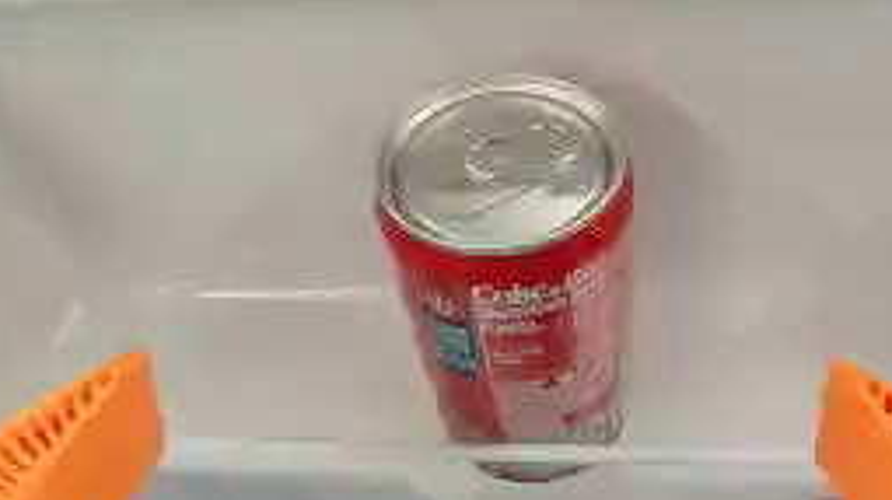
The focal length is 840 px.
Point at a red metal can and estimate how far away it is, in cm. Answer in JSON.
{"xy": [508, 190], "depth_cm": 17.3}
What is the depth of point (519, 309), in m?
0.173
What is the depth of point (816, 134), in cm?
21.7
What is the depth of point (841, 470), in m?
0.176
